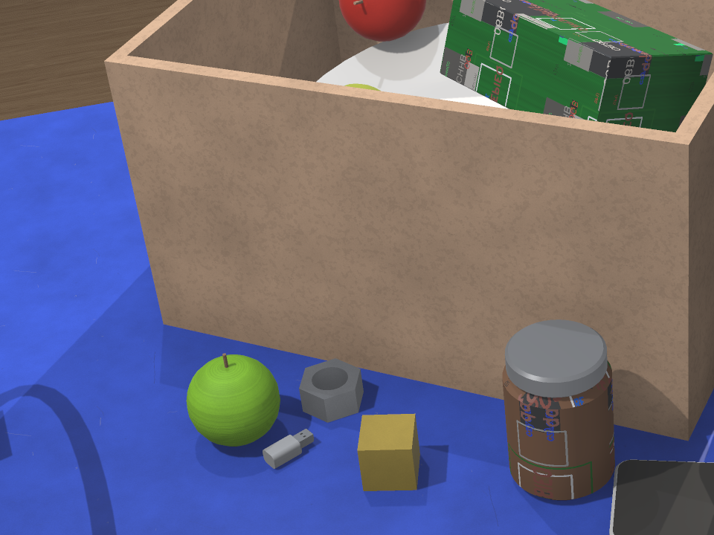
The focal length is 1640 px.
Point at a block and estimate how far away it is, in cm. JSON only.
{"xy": [389, 452], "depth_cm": 102.1}
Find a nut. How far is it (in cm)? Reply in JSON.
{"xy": [331, 390], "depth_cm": 109.7}
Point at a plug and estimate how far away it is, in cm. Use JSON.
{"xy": [287, 448], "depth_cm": 106.8}
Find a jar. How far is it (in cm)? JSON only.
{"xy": [558, 409], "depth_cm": 96.5}
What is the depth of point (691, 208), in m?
0.951
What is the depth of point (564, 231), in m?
0.996
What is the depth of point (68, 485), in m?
1.079
